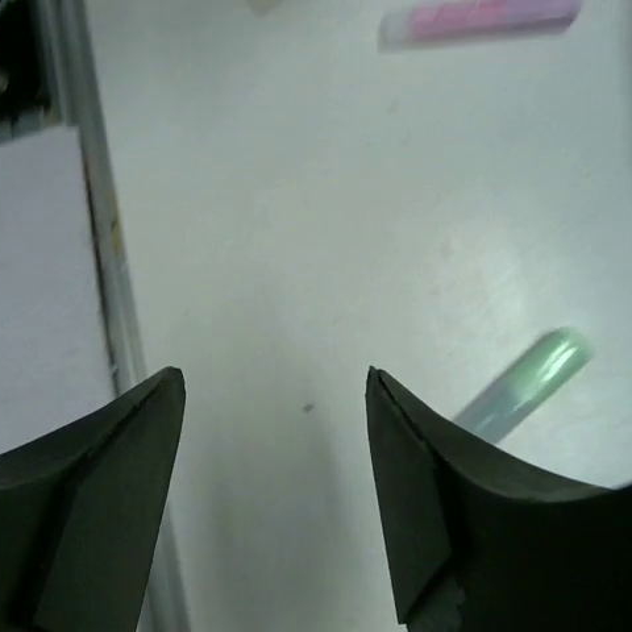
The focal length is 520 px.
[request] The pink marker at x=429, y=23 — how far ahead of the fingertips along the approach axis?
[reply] 27 centimetres
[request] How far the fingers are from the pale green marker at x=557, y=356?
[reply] 20 centimetres
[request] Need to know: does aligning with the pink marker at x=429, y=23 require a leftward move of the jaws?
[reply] No
